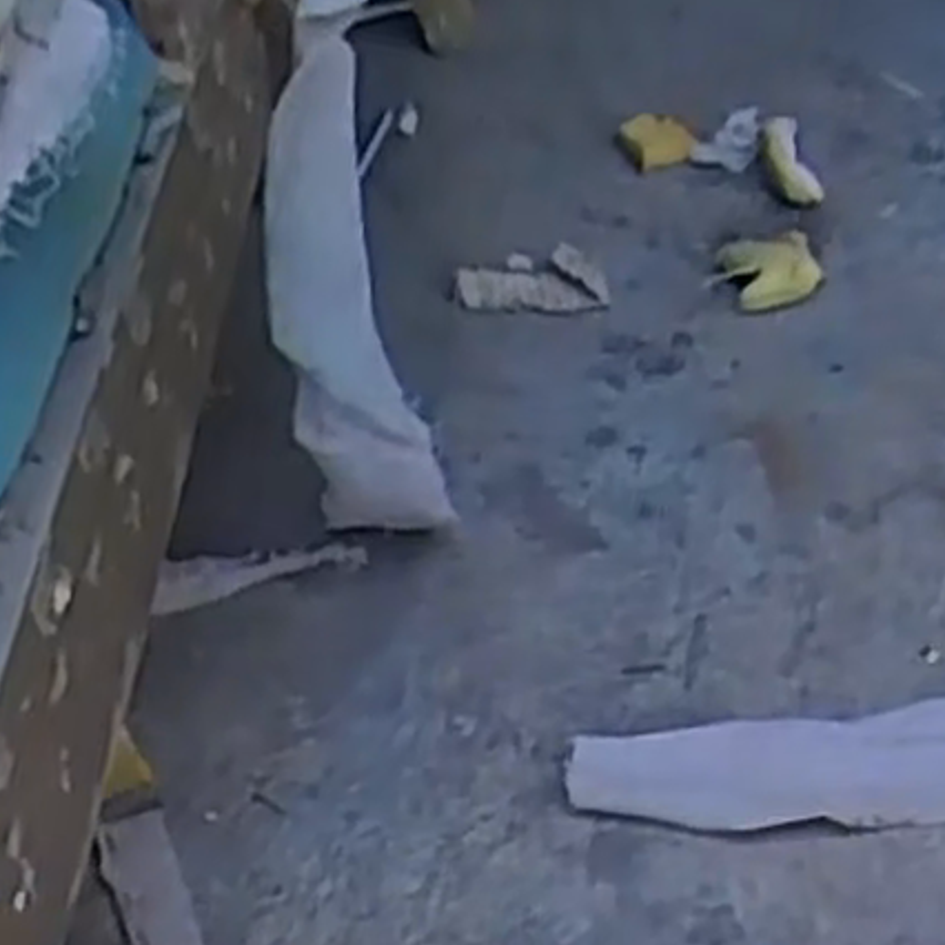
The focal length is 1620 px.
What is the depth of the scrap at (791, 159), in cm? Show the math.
Edge pixels: (768, 117), (805, 210)
True size ≈ 6.7 cm
Size in the image = √((805 − 768)² + (210 − 117)²) = 100 px
Depth = focal length × true size / size in the image = 1620 × 6.7 / 100 = 108.5 cm
